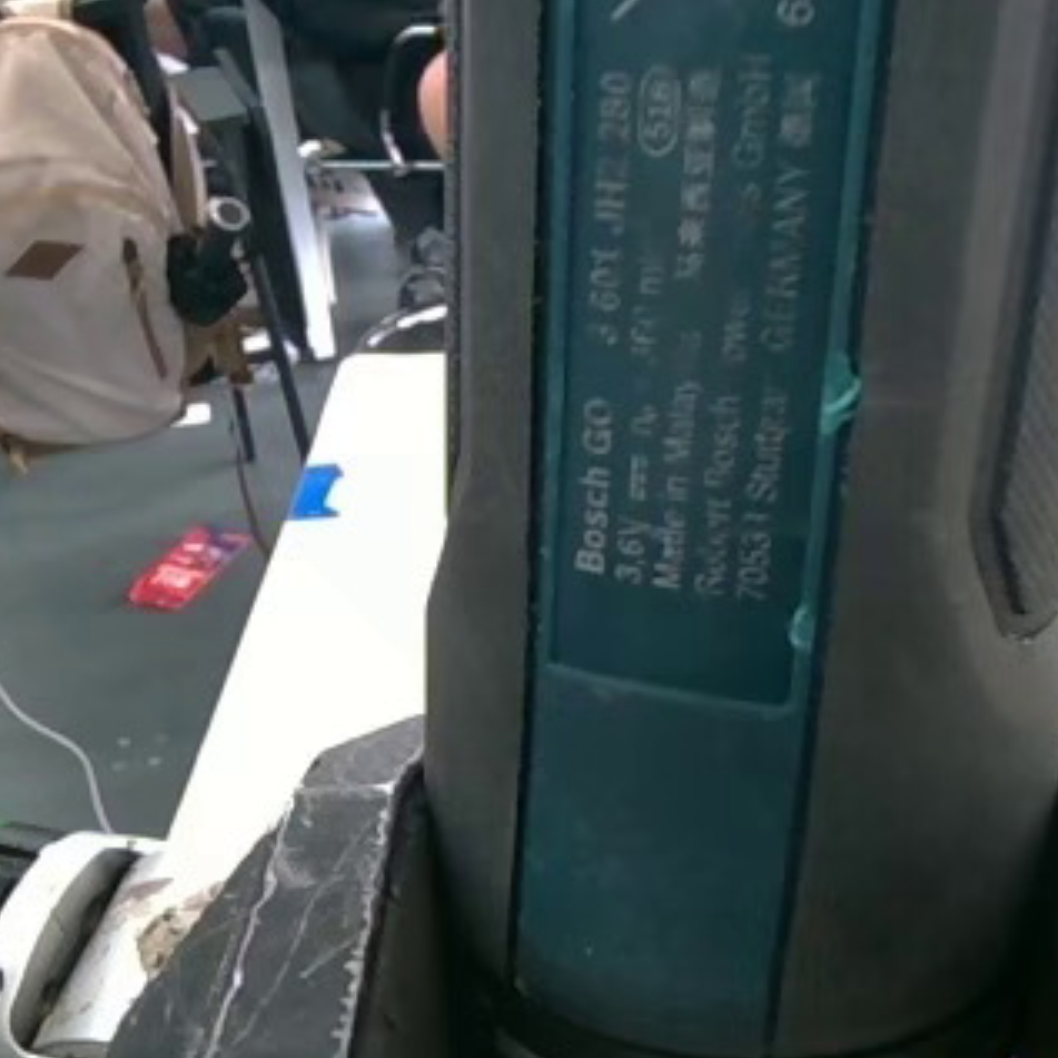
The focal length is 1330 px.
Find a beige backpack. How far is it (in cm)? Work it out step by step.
Location: (18, 211)
Endpoints: (0, 19), (44, 444)
Apparent size = √((44 − 0)² + (444 − 19)²) = 427 px
Physical size ≈ 39.5 cm
Distance = focal length × physical size ÷ apparent size = 1330 × 39.5 ÷ 427 = 123.0 cm
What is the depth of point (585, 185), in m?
0.06
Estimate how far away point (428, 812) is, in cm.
7.8
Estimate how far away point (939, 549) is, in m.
0.06
